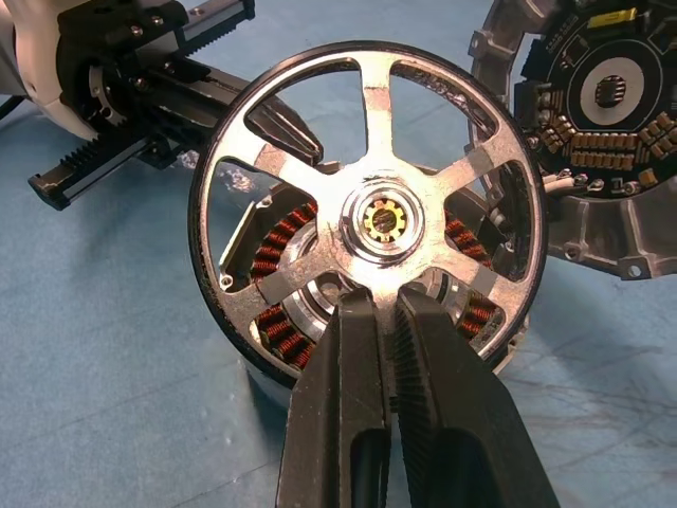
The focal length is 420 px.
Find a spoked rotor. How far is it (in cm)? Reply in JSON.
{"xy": [374, 222], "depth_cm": 9.4}
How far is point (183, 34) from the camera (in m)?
0.164
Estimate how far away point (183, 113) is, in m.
0.151
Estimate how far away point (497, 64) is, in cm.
13.7
